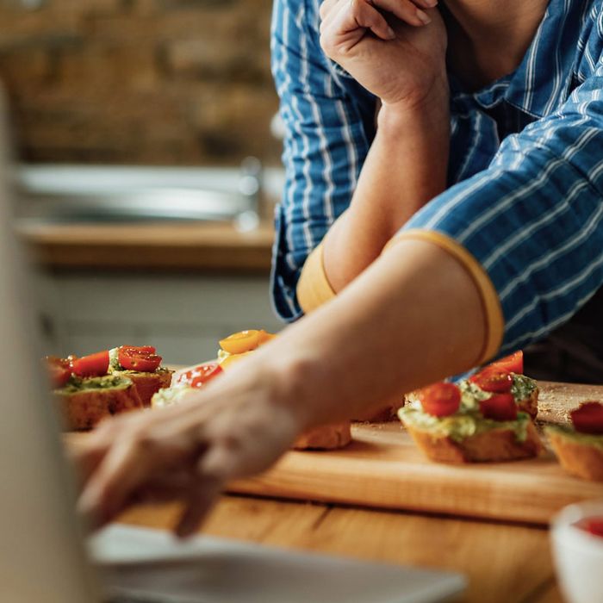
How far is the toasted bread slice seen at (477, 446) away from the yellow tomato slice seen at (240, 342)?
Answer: 21.2 cm
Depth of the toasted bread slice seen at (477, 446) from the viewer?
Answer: 90.7 cm
